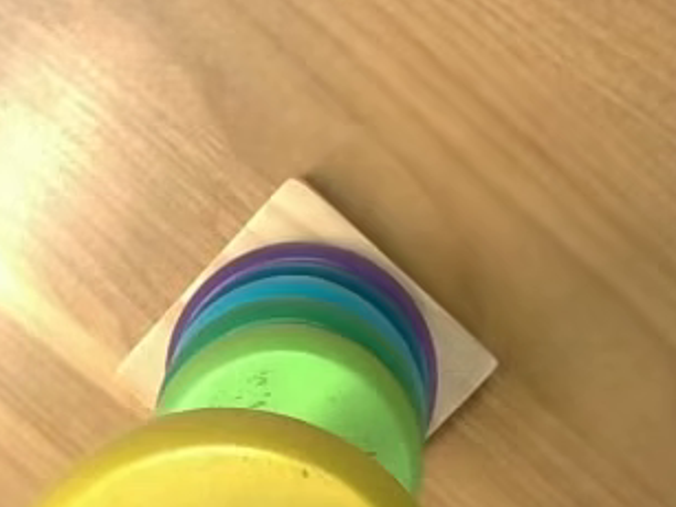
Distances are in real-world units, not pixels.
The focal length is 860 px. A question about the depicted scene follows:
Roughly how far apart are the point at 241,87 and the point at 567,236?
112 millimetres

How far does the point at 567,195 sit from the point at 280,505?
0.722 feet

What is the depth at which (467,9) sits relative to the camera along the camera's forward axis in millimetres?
271

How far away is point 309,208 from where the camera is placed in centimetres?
25.6

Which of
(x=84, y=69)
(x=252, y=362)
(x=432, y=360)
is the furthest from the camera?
(x=84, y=69)

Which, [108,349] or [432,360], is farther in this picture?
[108,349]

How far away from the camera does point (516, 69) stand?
0.894ft

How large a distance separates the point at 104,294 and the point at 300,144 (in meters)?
0.080

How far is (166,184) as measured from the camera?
27.4cm

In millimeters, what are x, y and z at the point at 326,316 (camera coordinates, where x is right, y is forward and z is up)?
(-3, 185, -14)

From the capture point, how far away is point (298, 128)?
27.3 cm

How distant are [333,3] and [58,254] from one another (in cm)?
11.9

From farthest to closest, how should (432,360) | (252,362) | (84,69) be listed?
(84,69), (432,360), (252,362)

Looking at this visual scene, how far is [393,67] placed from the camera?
0.892 ft

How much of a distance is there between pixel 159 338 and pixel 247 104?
79 mm

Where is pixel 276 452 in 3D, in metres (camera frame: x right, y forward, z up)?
(-0.005, 0.073, -0.017)

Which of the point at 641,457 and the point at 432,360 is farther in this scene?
the point at 641,457

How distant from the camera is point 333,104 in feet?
0.894

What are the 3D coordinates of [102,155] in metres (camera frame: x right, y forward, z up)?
(-0.076, 0.273, 0.032)

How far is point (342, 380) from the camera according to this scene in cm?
16.1

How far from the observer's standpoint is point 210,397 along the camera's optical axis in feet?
0.531

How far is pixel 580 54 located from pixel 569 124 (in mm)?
21

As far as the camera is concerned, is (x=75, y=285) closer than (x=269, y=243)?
No
